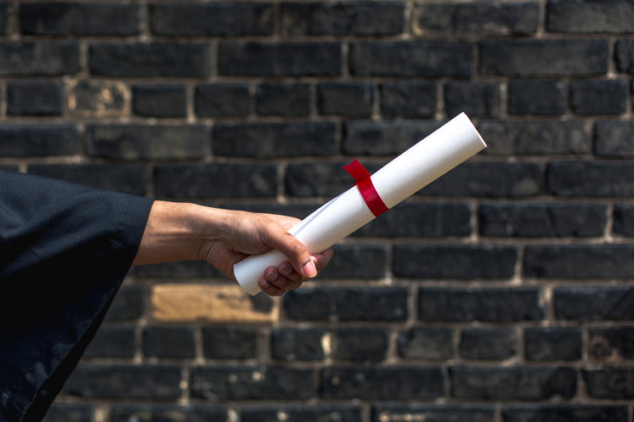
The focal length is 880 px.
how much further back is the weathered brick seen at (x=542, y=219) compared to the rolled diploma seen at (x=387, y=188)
About 0.28 m.

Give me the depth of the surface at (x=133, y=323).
About 1.36 m.

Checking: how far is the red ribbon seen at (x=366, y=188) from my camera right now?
About 1.08 m.

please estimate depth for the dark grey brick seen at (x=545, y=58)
About 1.34 m.

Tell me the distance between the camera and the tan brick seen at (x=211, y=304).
About 1.36 m.

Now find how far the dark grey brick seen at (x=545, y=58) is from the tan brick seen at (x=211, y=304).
About 0.63 m.

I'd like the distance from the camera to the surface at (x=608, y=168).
About 1.34 m.

